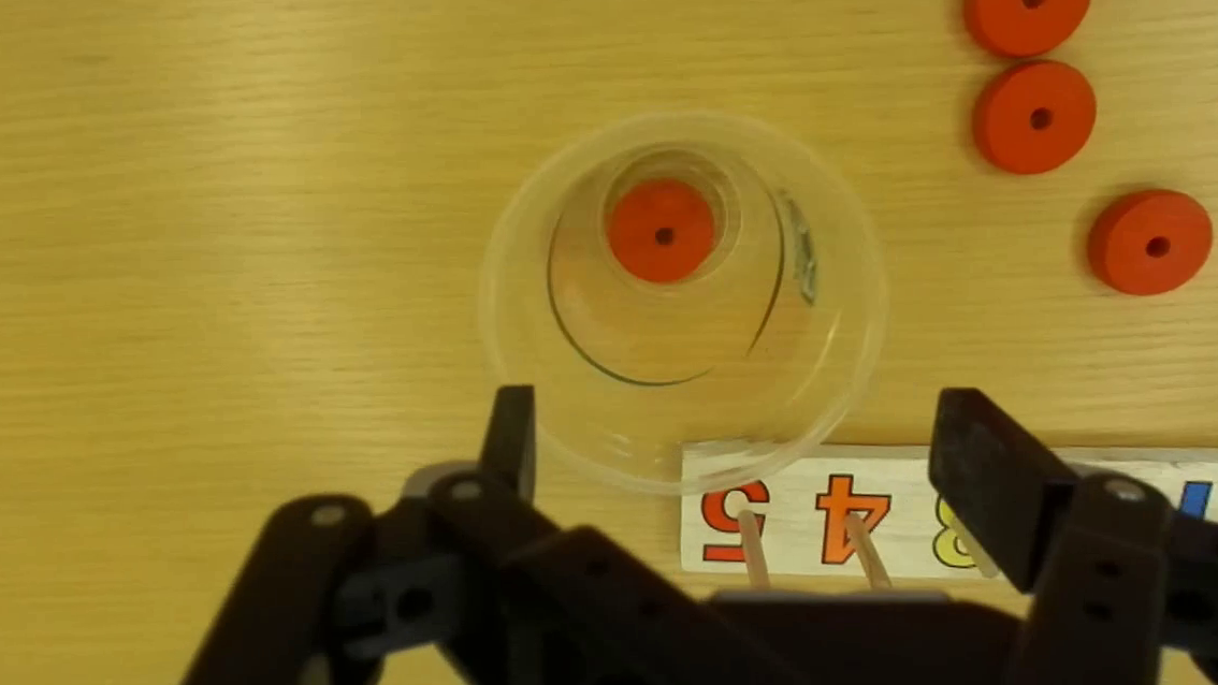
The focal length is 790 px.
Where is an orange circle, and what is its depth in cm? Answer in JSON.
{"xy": [639, 220], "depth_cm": 25.4}
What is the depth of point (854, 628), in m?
0.091
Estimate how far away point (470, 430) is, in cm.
31.8
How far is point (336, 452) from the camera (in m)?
0.324
